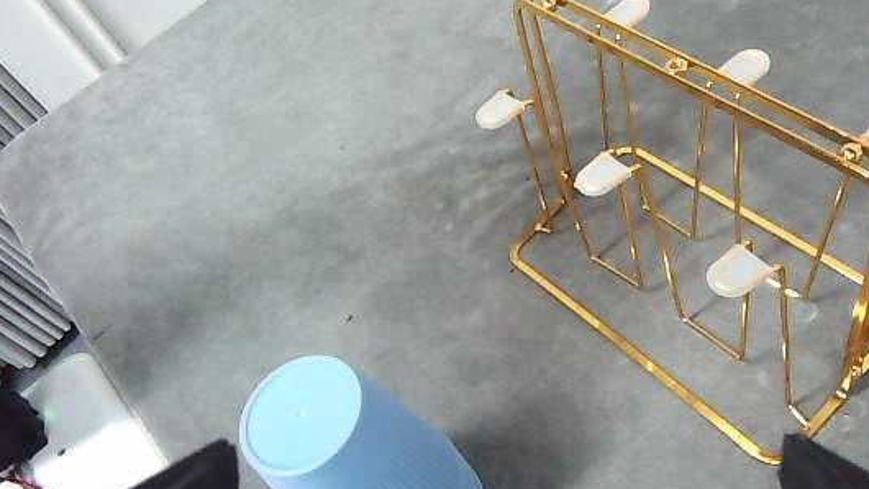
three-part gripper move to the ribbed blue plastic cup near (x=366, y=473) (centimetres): left 6.4, down 12.6, forward 17.2
